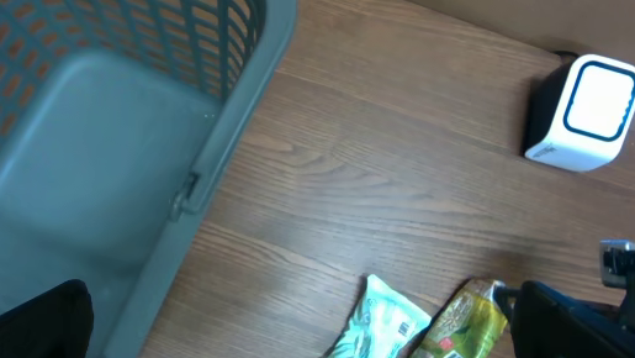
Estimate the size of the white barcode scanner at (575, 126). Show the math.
Physical span ≈ 13.8 cm
Edges: (562, 167), (599, 56)
Span in the image = √((599 − 562)² + (167 − 56)²) = 117 px
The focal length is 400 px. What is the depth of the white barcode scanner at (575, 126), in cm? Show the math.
Distance = focal length × physical span / span in the image = 400 × 13.8 / 117 = 47.2 cm
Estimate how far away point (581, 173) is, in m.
0.53
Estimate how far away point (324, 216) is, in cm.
48.8
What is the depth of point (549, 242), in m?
0.50
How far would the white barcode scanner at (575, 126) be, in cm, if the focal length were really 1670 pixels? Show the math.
Distance = focal length × physical span / span in the image = 1670 × 13.8 / 117 = 197.0 cm
